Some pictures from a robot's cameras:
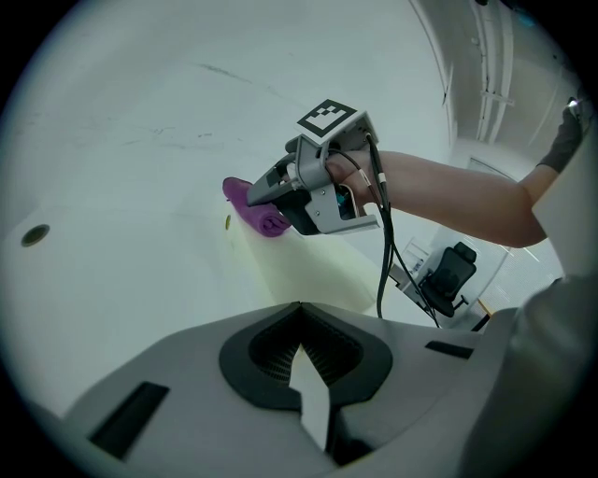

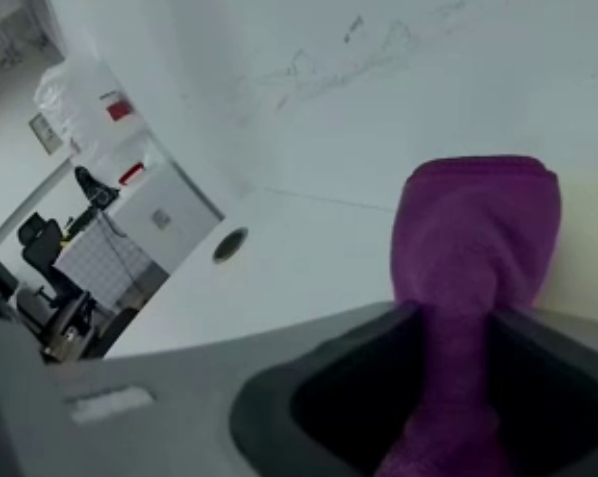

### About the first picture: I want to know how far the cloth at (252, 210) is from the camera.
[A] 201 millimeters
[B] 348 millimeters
[A]

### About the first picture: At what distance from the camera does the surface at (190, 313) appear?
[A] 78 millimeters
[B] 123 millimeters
[B]

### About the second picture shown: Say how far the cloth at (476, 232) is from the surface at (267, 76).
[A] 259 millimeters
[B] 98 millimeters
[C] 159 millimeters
[A]

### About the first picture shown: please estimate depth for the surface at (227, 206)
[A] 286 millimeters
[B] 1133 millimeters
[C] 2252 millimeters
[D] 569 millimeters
[A]

